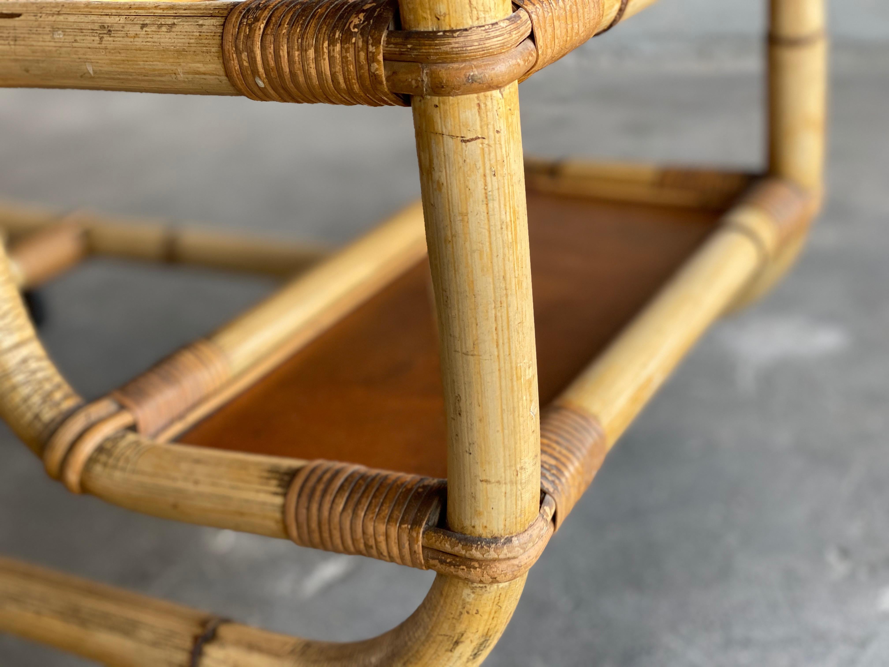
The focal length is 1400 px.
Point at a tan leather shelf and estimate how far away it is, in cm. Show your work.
Position in the image: (399, 339)
Endpoints: (181, 441), (715, 214)
Size in the image = sqrt((715 - 181)^2 + (441 - 214)^2) = 580 px
Actual size ≈ 32.1 cm
Depth = focal length * actual size / size in the image = 1400 * 32.1 / 580 = 77.5 cm
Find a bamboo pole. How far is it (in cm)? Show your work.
Position in the image: (675, 319)
Endpoints: (591, 413), (801, 200)
Size in the image = sqrt((801 - 591)^2 + (413 - 200)^2) = 299 px
Actual size ≈ 15.0 cm
Depth = focal length * actual size / size in the image = 1400 * 15.0 / 299 = 70.2 cm
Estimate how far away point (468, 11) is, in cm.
46.7
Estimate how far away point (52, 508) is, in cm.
97.0
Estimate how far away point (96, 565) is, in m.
0.91
